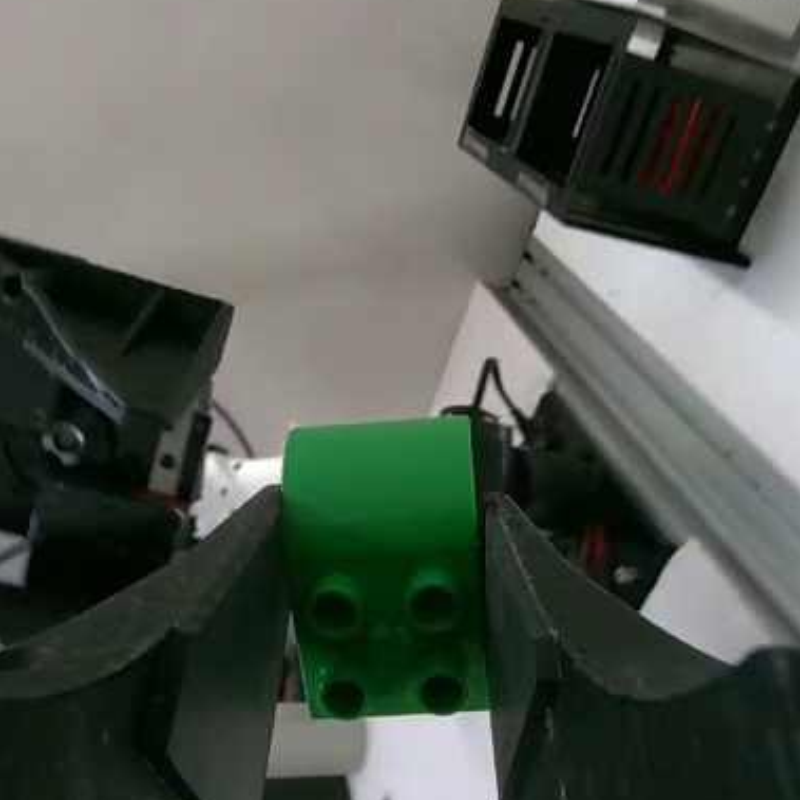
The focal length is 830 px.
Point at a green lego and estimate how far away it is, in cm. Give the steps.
Position in the image: (381, 497)
Edges: (375, 426), (393, 714)
Apparent size = √((393 - 375)² + (714 - 426)²) = 289 px
Actual size ≈ 4.8 cm
Depth = focal length · actual size / apparent size = 830 · 4.8 / 289 = 13.8 cm
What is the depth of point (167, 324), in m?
0.26
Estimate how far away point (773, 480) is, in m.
0.45
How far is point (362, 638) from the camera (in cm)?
13.4
